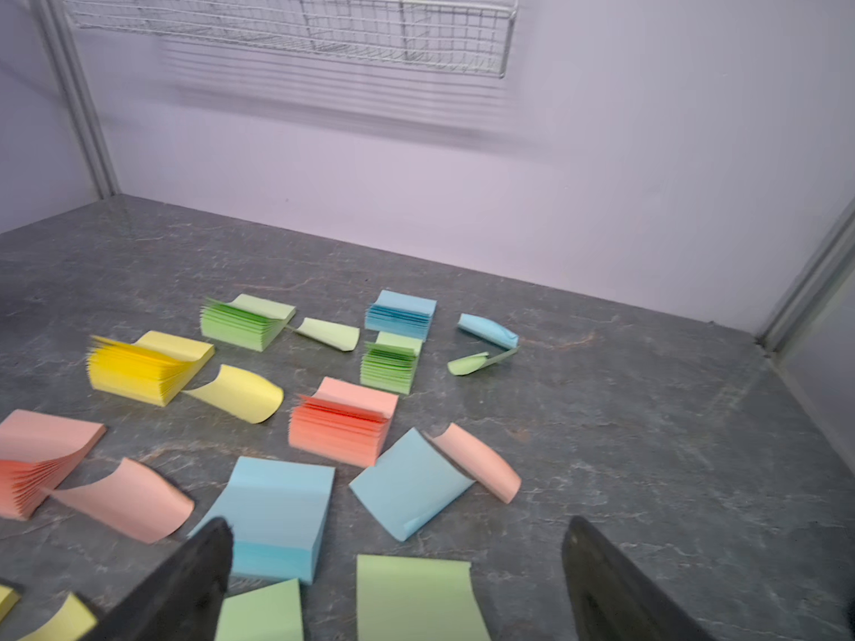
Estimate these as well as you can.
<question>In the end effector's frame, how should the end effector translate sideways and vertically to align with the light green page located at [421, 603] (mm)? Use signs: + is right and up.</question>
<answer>(+16, -166)</answer>
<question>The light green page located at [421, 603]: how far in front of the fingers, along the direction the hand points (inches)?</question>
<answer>3.1</answer>
